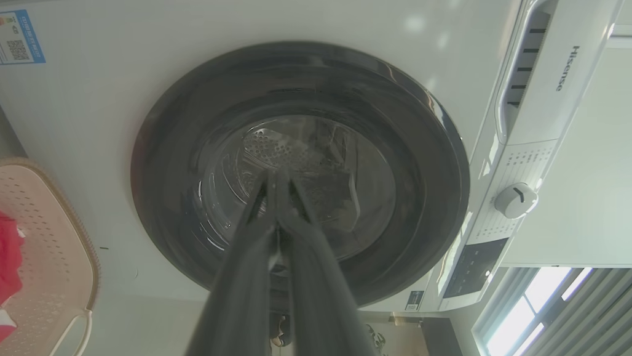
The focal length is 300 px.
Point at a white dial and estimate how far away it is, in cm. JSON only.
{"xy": [514, 200], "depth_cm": 44.0}
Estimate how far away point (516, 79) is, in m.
0.356
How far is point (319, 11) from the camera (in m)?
0.327
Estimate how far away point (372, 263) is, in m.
0.481
